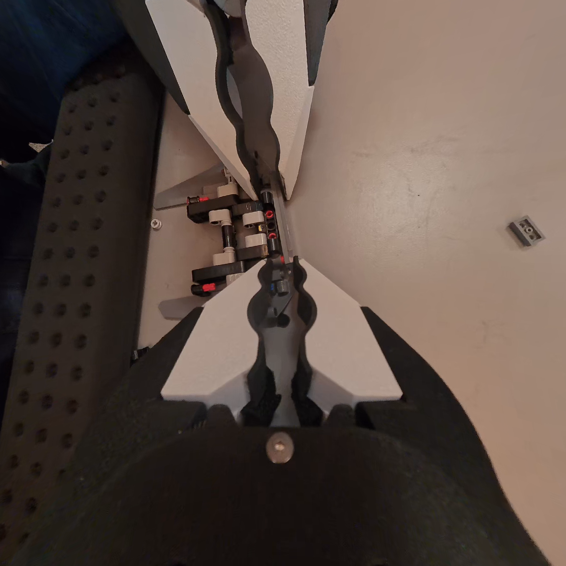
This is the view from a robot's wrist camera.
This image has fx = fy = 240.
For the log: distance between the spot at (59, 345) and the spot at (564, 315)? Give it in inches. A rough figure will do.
Straight line: 12 in.
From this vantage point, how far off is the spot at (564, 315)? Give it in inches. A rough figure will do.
Estimated at 5 in.
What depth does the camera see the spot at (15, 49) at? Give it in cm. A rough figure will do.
Its depth is about 19 cm.
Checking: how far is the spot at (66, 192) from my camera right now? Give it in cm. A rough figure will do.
19 cm.
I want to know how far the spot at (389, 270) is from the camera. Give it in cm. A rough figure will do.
15 cm or so.
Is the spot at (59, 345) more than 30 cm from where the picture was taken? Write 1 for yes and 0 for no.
0
